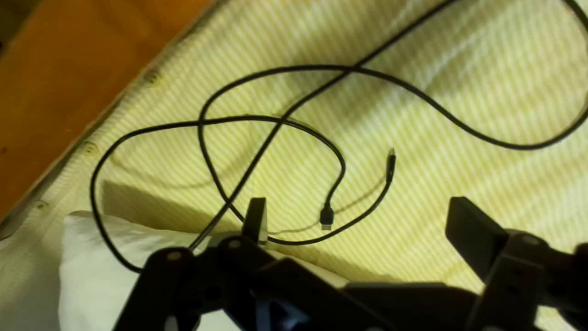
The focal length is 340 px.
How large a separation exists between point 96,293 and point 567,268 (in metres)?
0.37

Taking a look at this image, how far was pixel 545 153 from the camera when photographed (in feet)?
1.07

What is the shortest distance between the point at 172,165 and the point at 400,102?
0.807 ft

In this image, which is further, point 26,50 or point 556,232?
point 556,232

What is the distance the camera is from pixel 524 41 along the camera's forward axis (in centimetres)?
28.0

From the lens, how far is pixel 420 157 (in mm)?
341

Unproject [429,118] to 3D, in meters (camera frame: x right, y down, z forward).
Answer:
(0.126, -0.046, 0.319)

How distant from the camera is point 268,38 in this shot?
29.3 cm

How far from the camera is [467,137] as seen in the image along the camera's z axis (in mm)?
325

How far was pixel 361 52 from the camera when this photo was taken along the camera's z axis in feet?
0.96

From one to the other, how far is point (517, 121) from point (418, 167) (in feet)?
0.32

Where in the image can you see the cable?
(282, 121)

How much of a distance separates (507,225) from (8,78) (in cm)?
46.9

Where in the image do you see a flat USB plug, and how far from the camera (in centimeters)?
(326, 215), 38.7 centimeters

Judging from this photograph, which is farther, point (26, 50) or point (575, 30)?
point (575, 30)

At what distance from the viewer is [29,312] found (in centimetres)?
51.7

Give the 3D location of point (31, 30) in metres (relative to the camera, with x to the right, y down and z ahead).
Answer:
(-0.165, -0.085, 0.210)

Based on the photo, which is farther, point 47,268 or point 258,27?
point 47,268

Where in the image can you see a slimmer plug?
(390, 168)

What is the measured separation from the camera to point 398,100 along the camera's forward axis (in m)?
0.31
